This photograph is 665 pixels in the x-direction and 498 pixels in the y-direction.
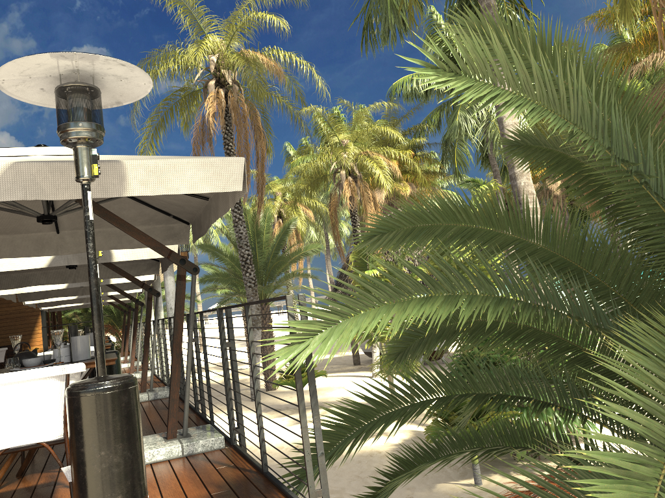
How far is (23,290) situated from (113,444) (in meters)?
7.54

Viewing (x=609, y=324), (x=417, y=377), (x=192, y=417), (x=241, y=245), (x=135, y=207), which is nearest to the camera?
(x=609, y=324)

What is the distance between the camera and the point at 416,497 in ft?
25.9

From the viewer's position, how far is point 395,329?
2445 millimetres

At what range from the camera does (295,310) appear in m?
28.1

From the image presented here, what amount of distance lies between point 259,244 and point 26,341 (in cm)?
781

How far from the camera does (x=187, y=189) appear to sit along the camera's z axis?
3.36m

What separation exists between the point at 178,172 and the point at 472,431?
2.43 m

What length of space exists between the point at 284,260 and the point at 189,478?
14411 mm

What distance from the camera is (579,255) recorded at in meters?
3.41

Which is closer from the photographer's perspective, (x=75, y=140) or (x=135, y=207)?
(x=75, y=140)

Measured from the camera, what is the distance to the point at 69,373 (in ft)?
10.0

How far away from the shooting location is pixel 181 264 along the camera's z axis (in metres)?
4.42

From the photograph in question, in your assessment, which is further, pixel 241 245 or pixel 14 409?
pixel 241 245

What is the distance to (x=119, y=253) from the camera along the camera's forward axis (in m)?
6.35

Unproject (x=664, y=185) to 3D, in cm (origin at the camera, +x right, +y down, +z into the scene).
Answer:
(153, -24, 266)

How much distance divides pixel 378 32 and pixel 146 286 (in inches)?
332

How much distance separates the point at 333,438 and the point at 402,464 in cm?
81

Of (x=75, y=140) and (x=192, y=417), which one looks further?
(x=192, y=417)

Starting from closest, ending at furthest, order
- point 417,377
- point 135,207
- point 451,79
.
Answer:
point 451,79 → point 417,377 → point 135,207

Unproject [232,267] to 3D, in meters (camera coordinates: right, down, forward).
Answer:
(-3.44, 1.01, 19.72)

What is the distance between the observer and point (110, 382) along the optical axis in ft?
8.28

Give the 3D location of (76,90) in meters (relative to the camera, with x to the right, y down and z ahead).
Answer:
(-1.21, -0.70, 2.73)
